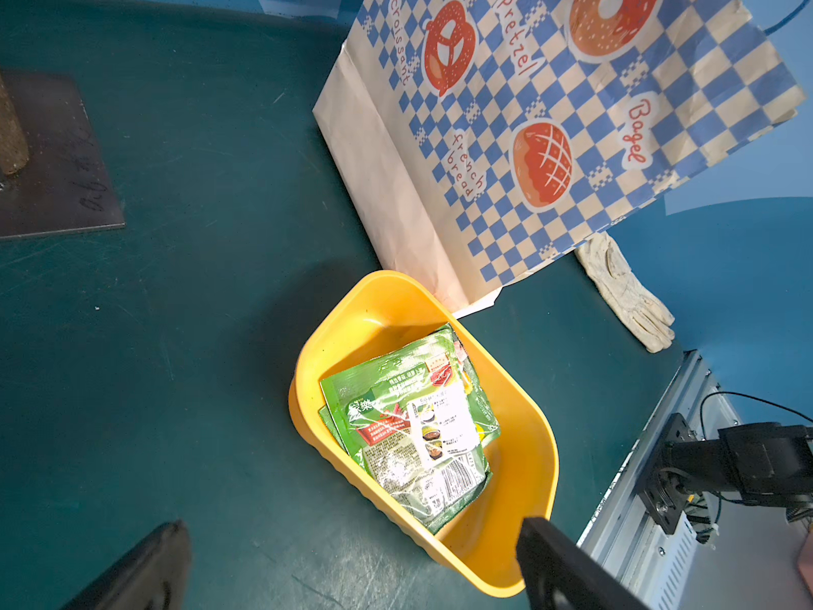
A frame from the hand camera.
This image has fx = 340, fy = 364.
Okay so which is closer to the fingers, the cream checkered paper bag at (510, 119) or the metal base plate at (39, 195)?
cream checkered paper bag
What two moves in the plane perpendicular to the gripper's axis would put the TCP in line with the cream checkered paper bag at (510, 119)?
right by 11.0 cm, up by 9.8 cm
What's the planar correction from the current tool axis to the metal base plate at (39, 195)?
left by 23.3 cm, up by 5.2 cm
